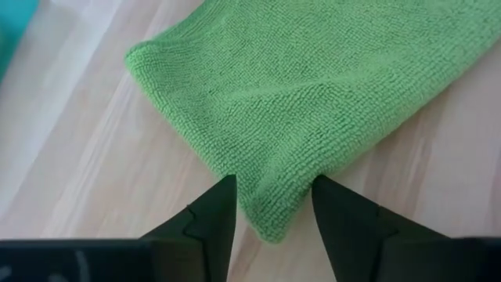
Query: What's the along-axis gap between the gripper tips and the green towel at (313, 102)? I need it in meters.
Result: 0.024 m.
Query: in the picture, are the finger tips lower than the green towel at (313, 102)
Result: Yes.
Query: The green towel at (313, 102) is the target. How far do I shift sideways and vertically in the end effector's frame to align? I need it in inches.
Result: Right by 0.7 in, then up by 1.3 in.
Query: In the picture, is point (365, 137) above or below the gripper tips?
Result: Above.
